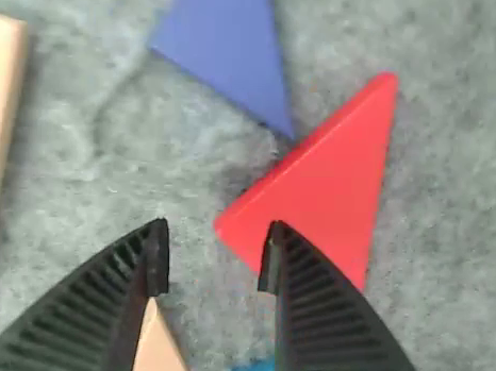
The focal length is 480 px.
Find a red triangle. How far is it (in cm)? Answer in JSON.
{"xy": [321, 189], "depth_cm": 14.1}
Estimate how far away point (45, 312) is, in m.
0.090
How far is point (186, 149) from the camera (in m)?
0.145
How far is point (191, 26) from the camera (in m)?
0.127
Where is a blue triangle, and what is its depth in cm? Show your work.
Location: (217, 30)
Edge pixels: (150, 40), (274, 19)
Size in the image = sqrt((274 - 150)^2 + (40 - 19)^2) = 126 px
True size: about 3.3 cm
Distance from the camera = focal length * true size / size in the image = 480 * 3.3 / 126 = 12.6 cm
